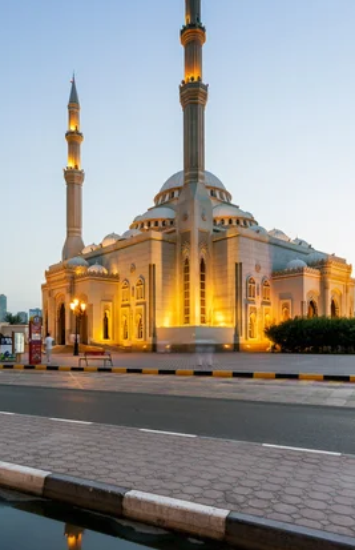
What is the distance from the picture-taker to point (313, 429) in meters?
6.10

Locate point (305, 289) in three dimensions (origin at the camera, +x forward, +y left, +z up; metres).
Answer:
(39.38, -11.63, -1.46)

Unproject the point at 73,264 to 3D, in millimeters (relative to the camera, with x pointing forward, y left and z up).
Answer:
(41815, 10436, 998)

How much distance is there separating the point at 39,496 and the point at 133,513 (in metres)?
1.06

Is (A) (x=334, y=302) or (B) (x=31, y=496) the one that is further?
(A) (x=334, y=302)

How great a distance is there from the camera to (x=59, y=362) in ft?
74.1

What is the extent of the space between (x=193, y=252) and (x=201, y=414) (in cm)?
3000

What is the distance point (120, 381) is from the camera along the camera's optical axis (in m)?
13.1

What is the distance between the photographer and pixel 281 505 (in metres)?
3.20

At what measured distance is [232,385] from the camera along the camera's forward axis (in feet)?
39.5

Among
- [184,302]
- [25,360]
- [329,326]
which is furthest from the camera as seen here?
[184,302]

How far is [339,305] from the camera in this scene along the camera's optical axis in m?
44.0

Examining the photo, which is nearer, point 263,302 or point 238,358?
point 238,358

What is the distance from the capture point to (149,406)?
790 cm

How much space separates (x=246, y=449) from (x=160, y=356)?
82.9ft

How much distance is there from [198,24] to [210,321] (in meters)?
24.8

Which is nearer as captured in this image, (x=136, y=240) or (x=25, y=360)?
(x=25, y=360)

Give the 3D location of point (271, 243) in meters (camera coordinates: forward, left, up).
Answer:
(42.12, -9.13, 2.98)

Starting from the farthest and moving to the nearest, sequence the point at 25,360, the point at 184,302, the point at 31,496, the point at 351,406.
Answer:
1. the point at 184,302
2. the point at 25,360
3. the point at 351,406
4. the point at 31,496

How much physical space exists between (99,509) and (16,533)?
27.3 inches

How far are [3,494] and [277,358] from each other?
2303 cm

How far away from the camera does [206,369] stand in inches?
689

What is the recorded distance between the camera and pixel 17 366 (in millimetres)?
19471
